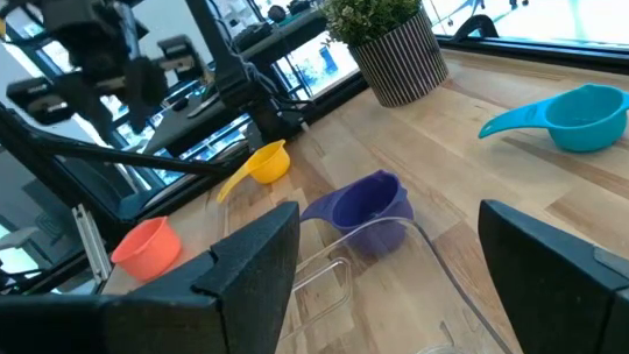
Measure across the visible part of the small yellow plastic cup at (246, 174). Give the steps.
Physical size ≈ 11.7 cm
Edge pixels: (222, 187), (288, 154)
Size in pixels = √((288 − 222)² + (187 − 154)²) = 74 px
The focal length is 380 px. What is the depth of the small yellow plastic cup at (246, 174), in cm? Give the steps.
Distance = focal length × physical size ÷ size in pixels = 380 × 11.7 ÷ 74 = 60.1 cm
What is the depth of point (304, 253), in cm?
41.7
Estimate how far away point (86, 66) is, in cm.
39.3
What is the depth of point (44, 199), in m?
1.737
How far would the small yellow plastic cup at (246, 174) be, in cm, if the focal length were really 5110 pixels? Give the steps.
Distance = focal length × physical size ÷ size in pixels = 5110 × 11.7 ÷ 74 = 807.9 cm
